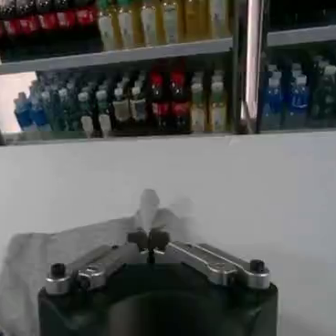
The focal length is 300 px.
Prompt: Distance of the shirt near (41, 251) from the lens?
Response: 225 mm.

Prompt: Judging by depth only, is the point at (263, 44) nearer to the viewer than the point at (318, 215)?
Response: Nope.

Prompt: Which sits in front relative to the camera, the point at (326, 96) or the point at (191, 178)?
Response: The point at (191, 178).

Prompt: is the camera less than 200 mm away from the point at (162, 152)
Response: Nope.

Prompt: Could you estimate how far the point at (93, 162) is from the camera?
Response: 325 mm.

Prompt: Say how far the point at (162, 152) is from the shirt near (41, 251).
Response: 159 mm.

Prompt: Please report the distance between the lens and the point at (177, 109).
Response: 1101 mm.

